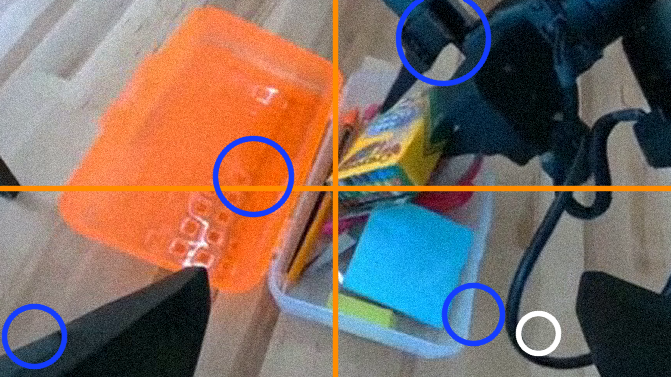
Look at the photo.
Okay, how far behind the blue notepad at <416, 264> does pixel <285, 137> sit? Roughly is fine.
Roughly 7 cm.

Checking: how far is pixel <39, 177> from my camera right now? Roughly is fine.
Roughly 38 cm from the viewpoint.

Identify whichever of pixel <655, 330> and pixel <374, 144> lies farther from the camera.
The farther one is pixel <374, 144>.

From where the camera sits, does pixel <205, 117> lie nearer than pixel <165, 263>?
No

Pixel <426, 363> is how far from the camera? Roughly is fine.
That's 34 cm.

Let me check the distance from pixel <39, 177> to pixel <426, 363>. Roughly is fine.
approx 31 cm

